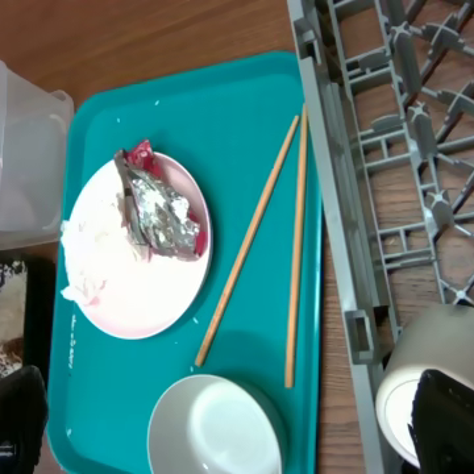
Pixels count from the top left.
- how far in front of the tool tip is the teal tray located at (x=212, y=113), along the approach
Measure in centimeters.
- 35.7 cm.
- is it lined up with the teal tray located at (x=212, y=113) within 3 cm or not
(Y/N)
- Y.
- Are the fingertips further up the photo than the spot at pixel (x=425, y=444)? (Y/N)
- Y.
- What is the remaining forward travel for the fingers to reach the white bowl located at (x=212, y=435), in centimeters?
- 19.4 cm.
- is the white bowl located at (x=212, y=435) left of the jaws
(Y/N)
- Y.
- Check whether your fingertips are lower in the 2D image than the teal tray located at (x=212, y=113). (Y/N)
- Y.
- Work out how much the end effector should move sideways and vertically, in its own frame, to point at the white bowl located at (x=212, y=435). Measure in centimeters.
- 1.5 cm left and 24.2 cm down.
